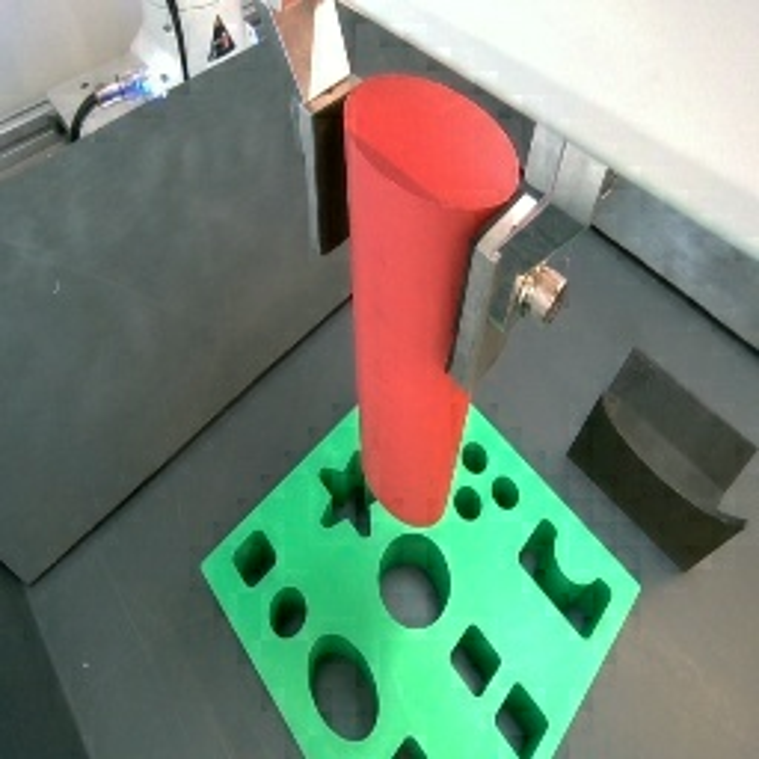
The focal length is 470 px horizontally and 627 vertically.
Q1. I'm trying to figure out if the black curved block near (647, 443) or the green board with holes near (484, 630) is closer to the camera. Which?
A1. The green board with holes.

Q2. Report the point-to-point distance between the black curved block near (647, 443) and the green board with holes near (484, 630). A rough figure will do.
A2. 19 cm.

